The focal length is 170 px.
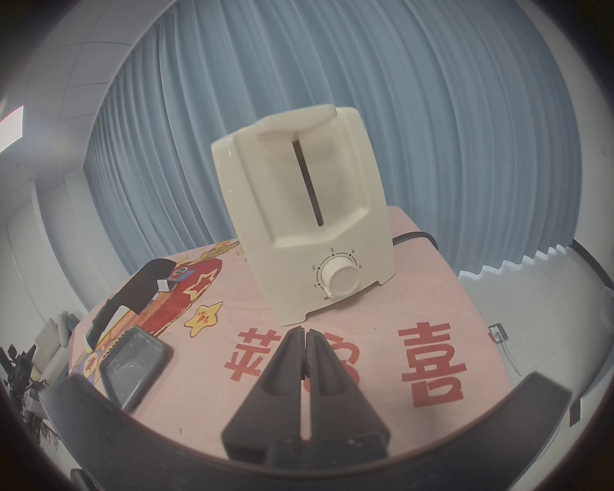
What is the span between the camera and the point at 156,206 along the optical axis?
1186mm

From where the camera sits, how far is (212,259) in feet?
1.285

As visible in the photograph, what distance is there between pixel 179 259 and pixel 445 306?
704mm

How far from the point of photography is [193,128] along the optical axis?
767 millimetres

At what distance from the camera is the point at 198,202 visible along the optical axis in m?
1.003

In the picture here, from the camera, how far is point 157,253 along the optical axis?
1505 mm

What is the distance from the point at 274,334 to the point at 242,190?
0.126 m

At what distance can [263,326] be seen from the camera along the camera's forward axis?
0.507 feet

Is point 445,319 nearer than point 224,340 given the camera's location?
Yes

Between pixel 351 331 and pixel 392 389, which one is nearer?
pixel 392 389

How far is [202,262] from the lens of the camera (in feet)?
1.280

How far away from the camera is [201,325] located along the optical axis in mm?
177

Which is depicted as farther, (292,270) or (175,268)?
(175,268)

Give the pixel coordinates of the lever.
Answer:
(297, 122)

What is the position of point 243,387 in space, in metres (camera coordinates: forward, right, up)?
(0.099, -0.050, -0.111)

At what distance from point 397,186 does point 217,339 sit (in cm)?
88.8

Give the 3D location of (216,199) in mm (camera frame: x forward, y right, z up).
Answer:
(1019, -615, 309)

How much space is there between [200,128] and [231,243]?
885 mm
